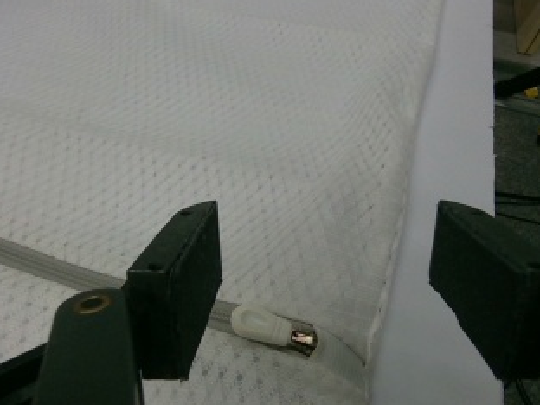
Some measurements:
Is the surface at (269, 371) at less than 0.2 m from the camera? Yes.
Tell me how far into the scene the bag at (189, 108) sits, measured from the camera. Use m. Around 0.225 m.
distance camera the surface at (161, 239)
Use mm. Around 82 mm.
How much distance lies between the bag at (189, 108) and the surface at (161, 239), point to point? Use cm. Around 15.9 cm.
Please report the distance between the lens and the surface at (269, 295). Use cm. Around 15.4 cm.
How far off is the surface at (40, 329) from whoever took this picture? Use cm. Around 14.8 cm.
